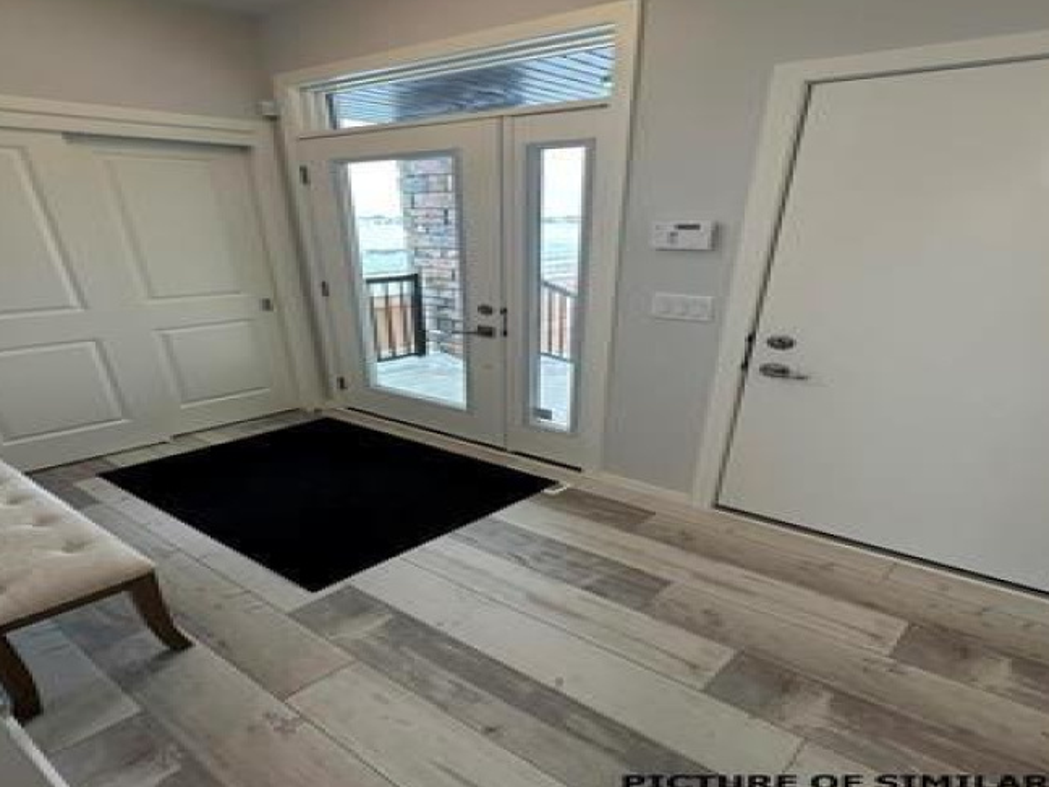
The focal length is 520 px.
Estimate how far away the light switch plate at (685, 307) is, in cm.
221.7
